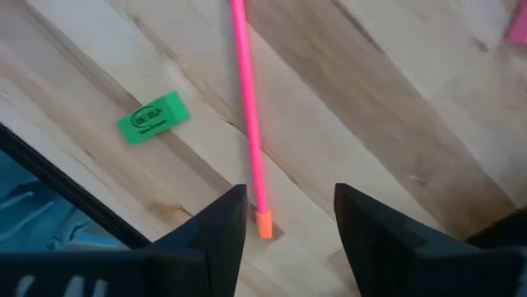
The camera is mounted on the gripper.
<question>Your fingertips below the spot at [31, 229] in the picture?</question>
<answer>no</answer>
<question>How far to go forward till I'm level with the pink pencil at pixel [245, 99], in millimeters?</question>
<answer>74 mm</answer>
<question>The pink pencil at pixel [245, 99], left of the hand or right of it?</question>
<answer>left</answer>
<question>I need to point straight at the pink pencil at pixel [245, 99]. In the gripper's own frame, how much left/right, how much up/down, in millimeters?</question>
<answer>left: 25 mm; up: 26 mm</answer>
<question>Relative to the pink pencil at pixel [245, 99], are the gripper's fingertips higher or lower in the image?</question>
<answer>lower</answer>
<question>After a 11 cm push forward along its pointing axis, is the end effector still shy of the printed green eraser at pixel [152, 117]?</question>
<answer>no</answer>
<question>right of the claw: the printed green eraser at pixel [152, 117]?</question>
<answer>no</answer>
